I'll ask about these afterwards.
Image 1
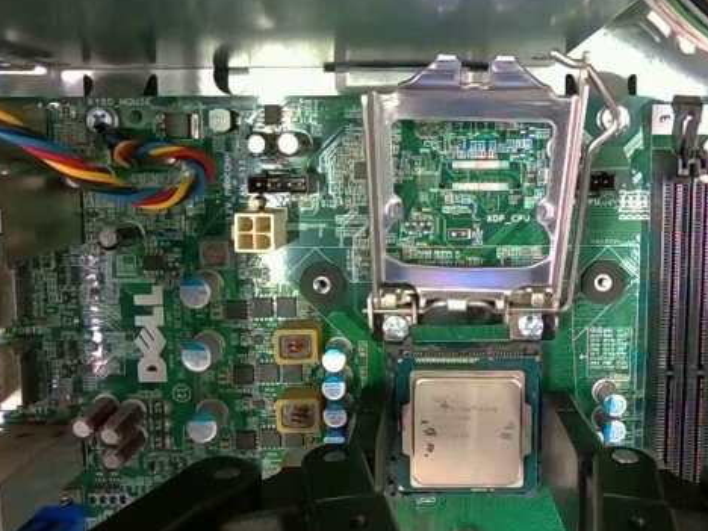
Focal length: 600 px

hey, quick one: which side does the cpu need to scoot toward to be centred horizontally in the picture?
left

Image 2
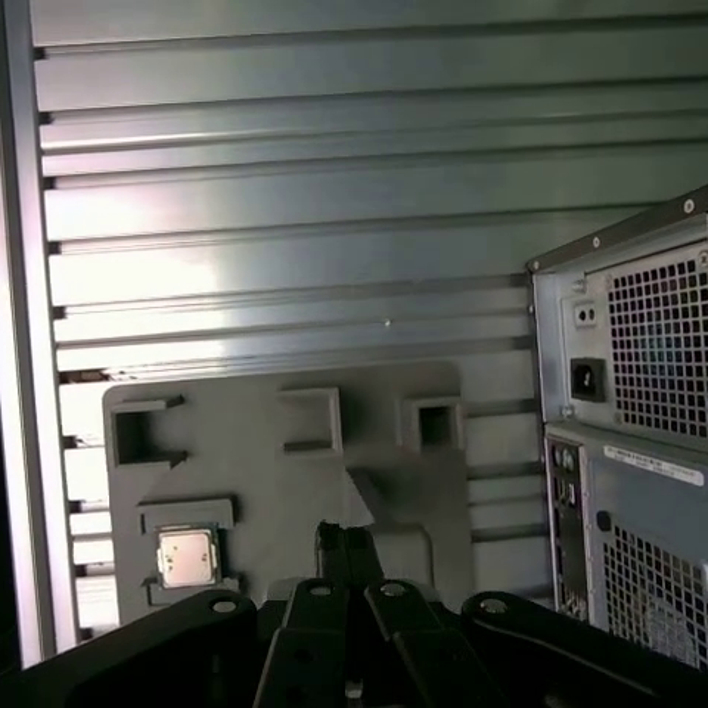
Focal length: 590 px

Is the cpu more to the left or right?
left

